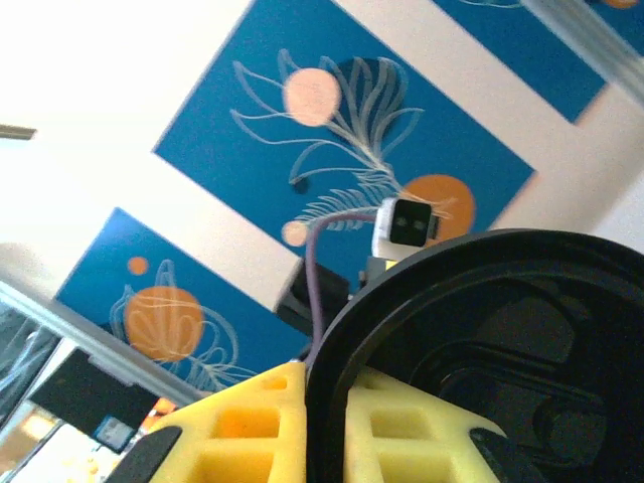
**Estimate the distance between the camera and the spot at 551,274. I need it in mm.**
77 mm

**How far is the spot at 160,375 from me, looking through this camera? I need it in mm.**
812 mm

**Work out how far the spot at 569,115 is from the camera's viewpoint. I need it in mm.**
755 mm

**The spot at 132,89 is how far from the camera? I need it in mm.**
713 mm

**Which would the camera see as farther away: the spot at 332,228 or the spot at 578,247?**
The spot at 332,228

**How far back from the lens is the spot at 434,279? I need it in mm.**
76 mm

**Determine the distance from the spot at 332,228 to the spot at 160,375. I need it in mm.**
467 mm

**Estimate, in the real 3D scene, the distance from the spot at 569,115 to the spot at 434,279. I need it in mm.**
856 mm

